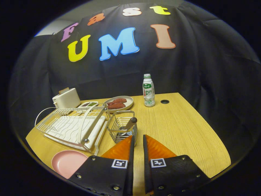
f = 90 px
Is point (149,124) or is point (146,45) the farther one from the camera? Point (146,45).
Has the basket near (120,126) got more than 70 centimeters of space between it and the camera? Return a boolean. False
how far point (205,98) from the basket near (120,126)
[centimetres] 72.8 centimeters.
